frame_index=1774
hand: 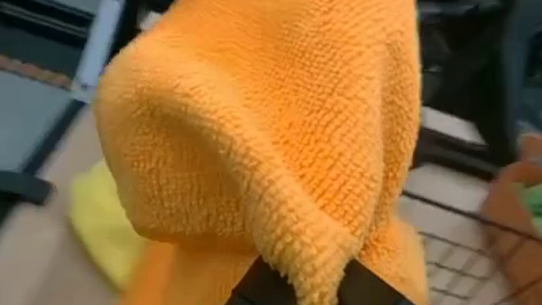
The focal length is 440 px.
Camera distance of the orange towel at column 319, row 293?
0.075 m
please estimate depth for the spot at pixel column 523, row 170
0.592 m
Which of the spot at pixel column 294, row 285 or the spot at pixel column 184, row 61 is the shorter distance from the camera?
The spot at pixel column 294, row 285
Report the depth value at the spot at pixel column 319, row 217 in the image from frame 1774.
0.084 m
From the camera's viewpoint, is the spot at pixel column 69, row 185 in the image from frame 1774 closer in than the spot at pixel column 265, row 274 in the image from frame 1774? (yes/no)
No
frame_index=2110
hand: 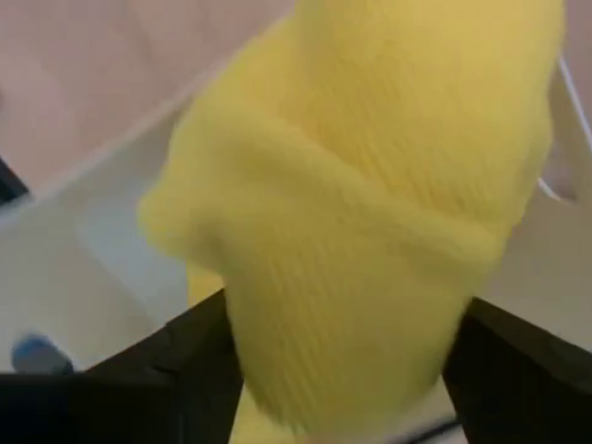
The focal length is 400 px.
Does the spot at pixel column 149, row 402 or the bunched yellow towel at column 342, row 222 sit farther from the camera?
The bunched yellow towel at column 342, row 222
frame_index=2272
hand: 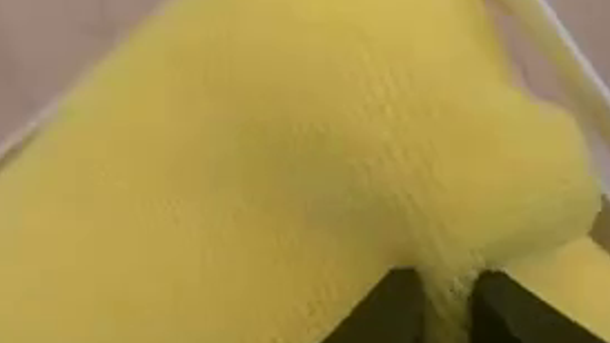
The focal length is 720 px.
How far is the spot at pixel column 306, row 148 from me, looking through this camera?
0.109 m
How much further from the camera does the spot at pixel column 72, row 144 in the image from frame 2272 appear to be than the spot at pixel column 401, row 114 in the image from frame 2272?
0.024 m
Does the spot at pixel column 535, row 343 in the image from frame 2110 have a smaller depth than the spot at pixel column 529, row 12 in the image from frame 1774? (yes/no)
Yes
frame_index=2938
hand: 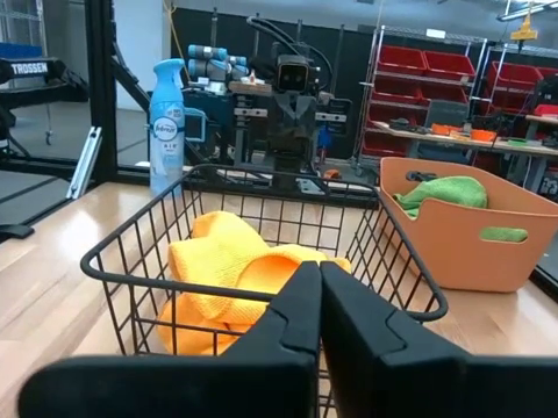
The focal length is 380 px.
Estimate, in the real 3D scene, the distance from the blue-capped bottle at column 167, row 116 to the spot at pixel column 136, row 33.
3.544 m
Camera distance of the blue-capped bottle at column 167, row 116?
0.634 m
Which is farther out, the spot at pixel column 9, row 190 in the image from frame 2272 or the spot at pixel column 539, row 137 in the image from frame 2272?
The spot at pixel column 9, row 190 in the image from frame 2272
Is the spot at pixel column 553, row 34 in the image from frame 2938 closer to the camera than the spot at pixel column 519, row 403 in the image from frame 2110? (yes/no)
No
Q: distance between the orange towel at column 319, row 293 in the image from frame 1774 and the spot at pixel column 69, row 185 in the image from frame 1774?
0.384 m
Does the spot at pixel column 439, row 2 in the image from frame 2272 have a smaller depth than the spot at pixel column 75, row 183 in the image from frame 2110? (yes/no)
Yes
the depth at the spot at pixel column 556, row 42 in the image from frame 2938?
3.713 m
